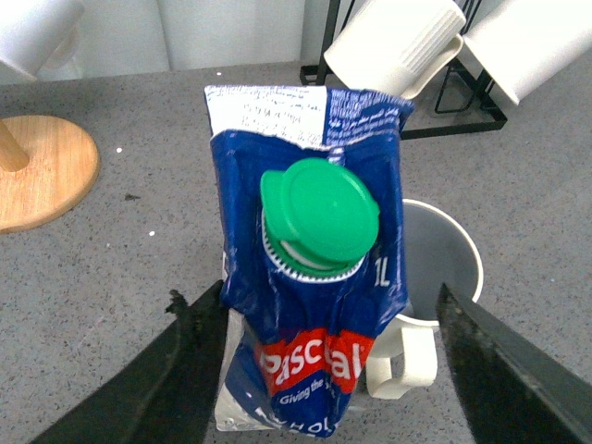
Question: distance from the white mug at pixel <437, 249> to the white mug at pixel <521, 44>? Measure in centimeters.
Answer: 23 cm

